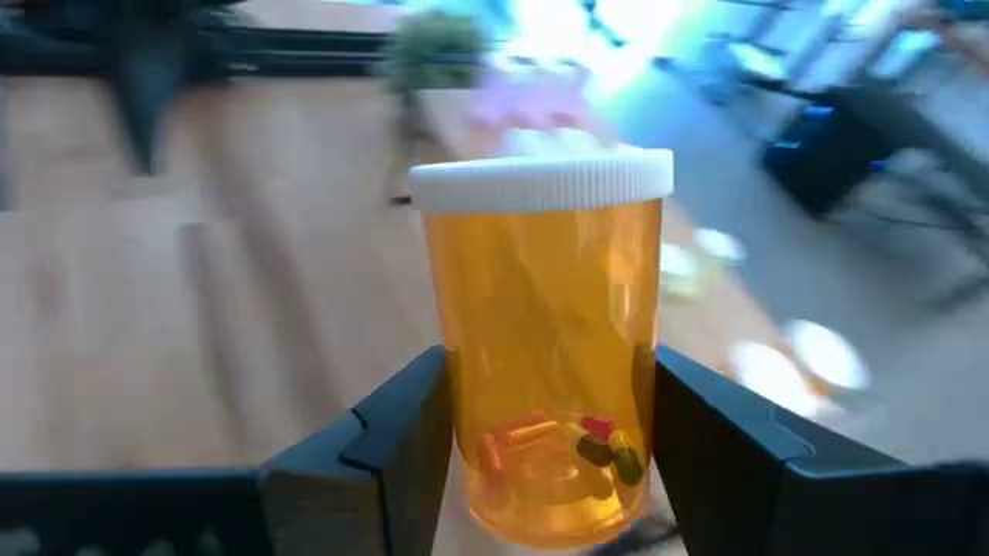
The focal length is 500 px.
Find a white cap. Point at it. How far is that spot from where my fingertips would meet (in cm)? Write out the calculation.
Where the fingertips would meet: pixel (553, 364), depth ≈ 10.9 cm
White cap: pixel (606, 178), depth ≈ 7.4 cm
Forward = object depth - fingertip depth = 7.4 - 10.9 = -3.5 cm
Right of the fingertips ≈ 0.5 cm
Down from the fingertips ≈ -3.3 cm
Straight-line distance = √(forward² + right² + down²) = √((-3.5)² + 0.5² + (-3.3)²) = 4.8 cm
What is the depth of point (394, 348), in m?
0.46
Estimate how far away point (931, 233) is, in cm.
279.7
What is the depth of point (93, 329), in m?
0.38
